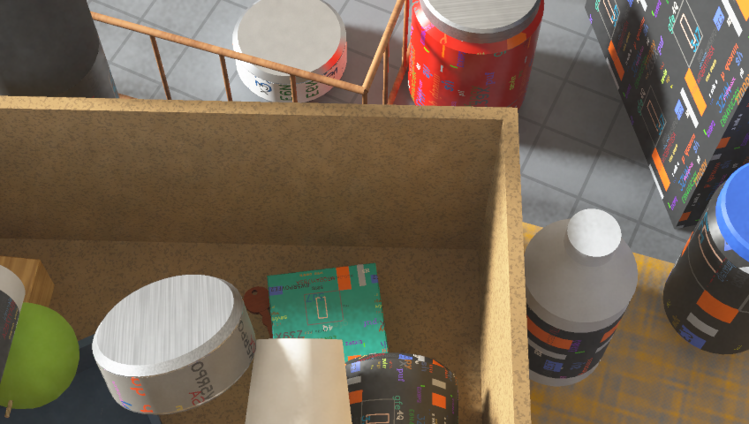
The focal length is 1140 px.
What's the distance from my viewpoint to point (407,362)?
67.6 cm
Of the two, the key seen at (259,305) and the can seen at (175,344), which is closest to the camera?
the can
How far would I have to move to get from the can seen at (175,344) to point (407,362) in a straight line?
14.8 cm
